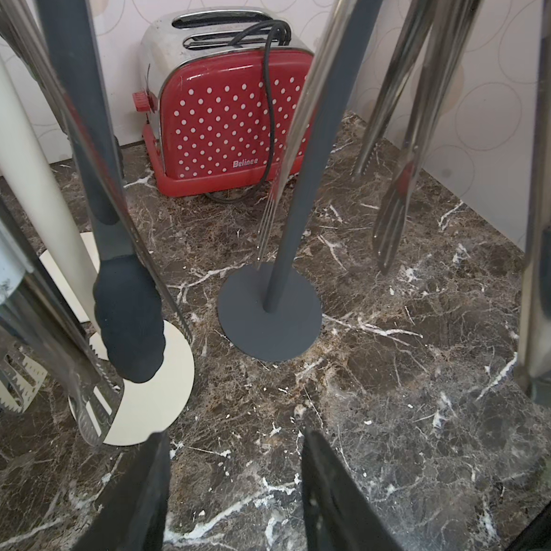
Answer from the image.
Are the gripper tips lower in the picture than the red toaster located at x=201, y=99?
Yes.
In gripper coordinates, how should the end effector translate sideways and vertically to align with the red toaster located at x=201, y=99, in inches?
You'd move 1.6in to the left and 3.5in up.
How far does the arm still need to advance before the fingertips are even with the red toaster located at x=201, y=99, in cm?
Still 39.9cm.
